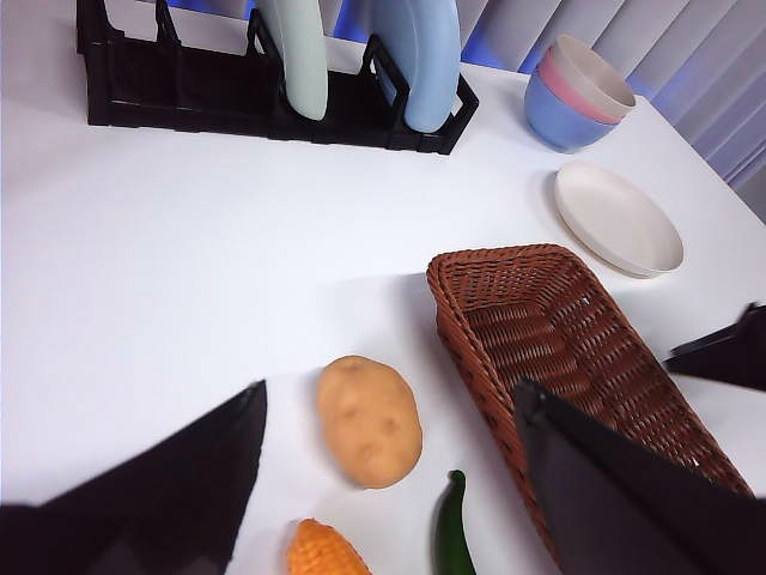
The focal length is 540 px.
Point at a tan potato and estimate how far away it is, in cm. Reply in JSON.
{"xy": [365, 401], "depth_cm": 34.5}
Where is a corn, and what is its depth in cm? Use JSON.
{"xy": [320, 551], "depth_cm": 29.7}
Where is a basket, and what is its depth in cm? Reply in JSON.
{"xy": [524, 310], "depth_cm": 53.6}
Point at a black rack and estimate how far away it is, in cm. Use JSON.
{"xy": [163, 83], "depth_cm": 52.1}
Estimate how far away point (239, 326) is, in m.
0.415
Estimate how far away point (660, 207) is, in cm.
79.0
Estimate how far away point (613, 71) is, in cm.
82.1
